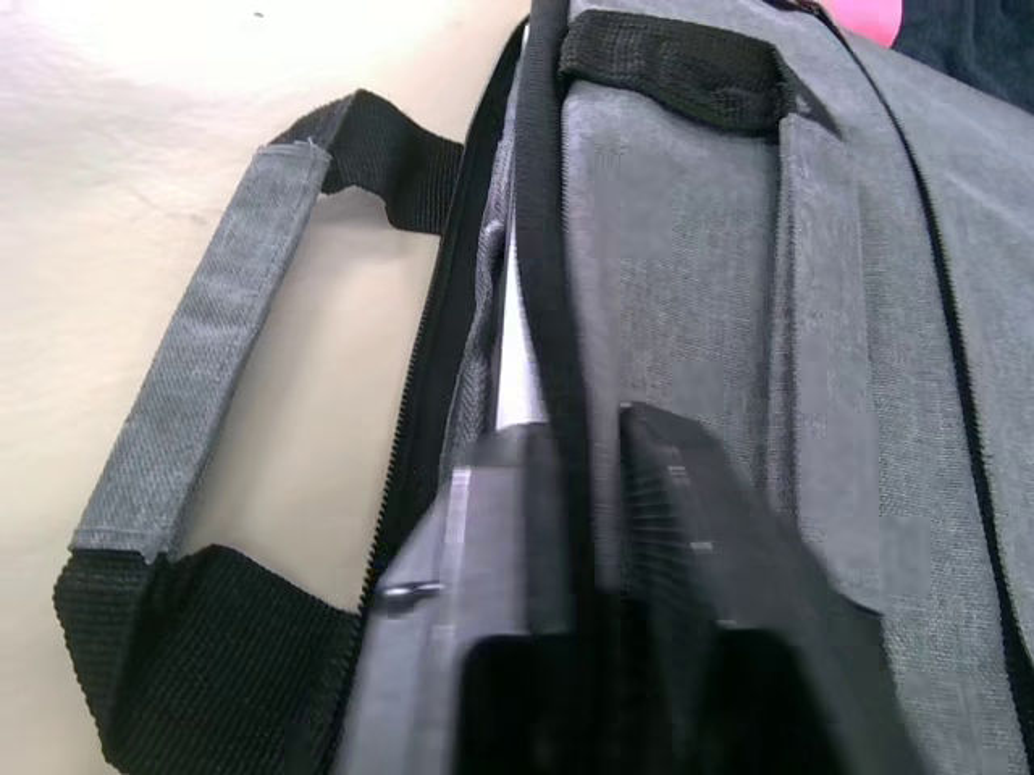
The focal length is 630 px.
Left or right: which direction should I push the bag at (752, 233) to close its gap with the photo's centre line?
Left.
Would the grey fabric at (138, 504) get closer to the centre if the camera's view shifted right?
No.
